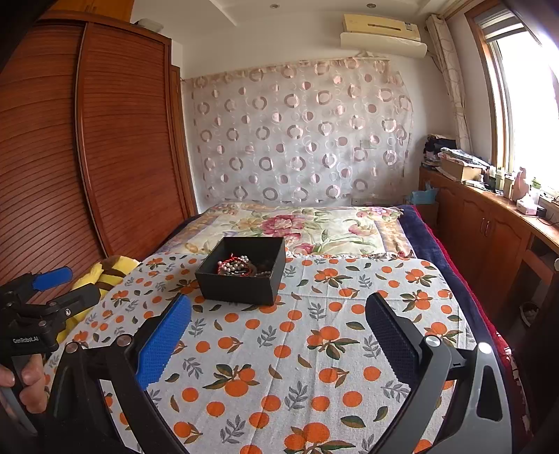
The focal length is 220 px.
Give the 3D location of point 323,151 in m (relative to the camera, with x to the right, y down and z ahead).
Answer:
(0.439, -0.825, 1.961)

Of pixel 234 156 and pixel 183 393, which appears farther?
pixel 234 156

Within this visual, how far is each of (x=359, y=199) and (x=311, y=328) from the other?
79.96 inches

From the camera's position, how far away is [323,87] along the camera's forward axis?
1671 millimetres

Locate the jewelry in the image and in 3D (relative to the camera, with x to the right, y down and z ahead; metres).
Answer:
[241,267], at (-0.067, 0.059, 0.388)

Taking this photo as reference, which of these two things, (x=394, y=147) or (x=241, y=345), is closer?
(x=241, y=345)

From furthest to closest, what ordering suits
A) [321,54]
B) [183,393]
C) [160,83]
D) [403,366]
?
[321,54] > [160,83] > [183,393] > [403,366]

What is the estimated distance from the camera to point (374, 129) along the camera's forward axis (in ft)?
5.717

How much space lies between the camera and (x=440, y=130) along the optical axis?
156.1cm

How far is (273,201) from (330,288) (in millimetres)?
1992

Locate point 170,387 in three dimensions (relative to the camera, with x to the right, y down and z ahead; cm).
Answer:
(-13.4, 18.8, 19.2)

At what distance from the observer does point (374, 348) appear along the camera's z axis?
227 mm

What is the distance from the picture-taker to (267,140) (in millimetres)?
2011

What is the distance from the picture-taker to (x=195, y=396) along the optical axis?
0.185m

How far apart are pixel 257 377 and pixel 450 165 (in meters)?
1.909

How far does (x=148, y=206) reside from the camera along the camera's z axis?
41.79 inches

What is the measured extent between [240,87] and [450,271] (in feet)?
7.521

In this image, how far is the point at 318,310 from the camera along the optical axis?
0.304 m
